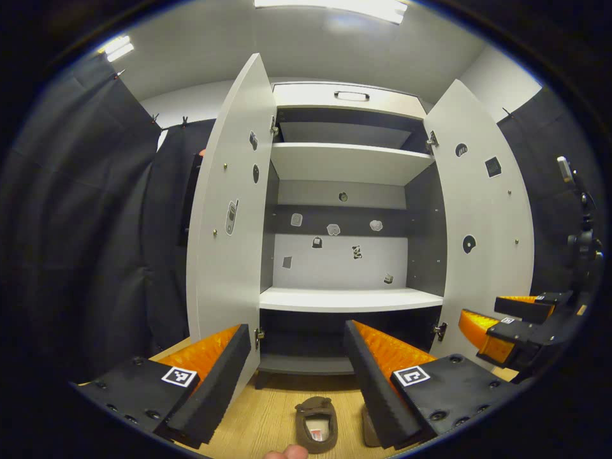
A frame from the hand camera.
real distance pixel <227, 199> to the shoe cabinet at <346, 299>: 43.3 cm
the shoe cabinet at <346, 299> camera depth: 52.8 cm
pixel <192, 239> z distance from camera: 19.8 cm
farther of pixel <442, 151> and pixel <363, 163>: pixel <363, 163>
